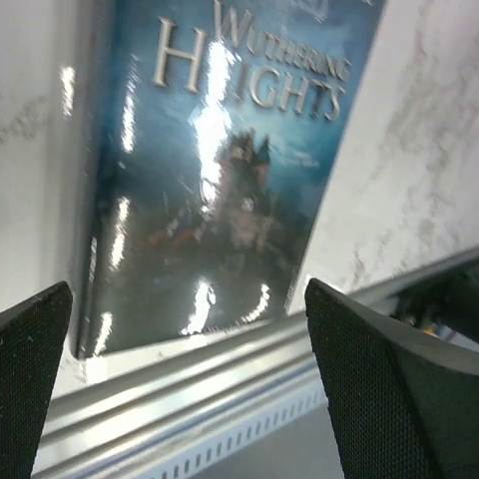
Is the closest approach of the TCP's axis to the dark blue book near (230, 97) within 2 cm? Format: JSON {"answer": false}
